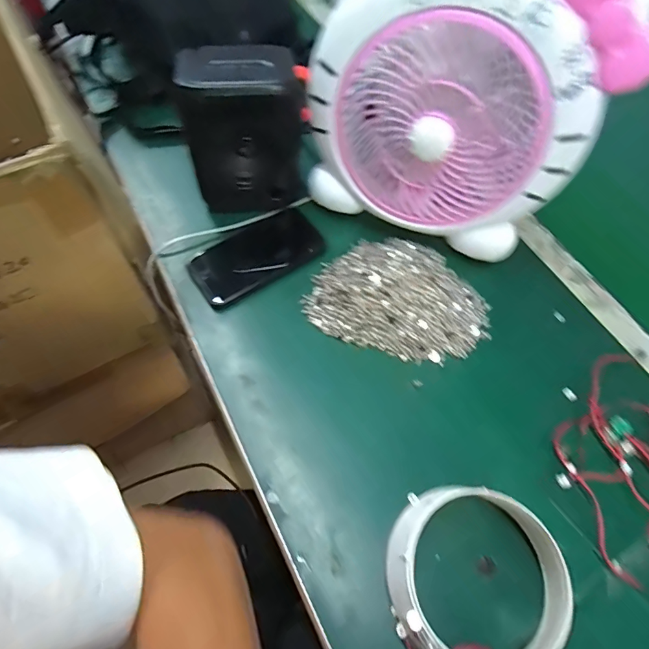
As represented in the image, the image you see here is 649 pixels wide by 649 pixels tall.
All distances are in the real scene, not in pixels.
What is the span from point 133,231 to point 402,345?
32.1 cm

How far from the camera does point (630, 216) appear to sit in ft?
3.41

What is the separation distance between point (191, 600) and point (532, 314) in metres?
0.41

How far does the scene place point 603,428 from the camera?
0.40 meters

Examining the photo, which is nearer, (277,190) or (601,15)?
(601,15)

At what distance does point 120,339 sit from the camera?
1.841ft

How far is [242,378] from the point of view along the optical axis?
1.340ft

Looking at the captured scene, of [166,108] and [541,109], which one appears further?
[166,108]

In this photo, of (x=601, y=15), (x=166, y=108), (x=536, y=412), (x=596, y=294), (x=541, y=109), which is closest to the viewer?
(x=601, y=15)

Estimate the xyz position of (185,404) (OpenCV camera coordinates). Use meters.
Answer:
(-0.329, 0.191, 0.993)

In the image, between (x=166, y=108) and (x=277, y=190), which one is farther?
(x=166, y=108)

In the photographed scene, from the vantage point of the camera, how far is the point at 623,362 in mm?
431

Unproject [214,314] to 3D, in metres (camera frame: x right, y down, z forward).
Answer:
(-0.114, -0.011, 0.438)

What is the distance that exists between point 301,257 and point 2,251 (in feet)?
0.92

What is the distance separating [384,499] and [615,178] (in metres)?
1.06

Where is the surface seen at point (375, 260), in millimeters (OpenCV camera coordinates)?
(55, -70, 464)

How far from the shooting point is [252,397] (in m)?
0.40

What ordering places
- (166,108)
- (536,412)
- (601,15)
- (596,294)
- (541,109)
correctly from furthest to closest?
1. (166,108)
2. (596,294)
3. (536,412)
4. (541,109)
5. (601,15)

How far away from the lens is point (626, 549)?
1.166 feet

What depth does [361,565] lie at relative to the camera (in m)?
0.34

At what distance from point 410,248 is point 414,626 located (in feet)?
1.17

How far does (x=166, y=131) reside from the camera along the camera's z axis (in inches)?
21.36

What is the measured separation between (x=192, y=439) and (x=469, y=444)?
838 millimetres
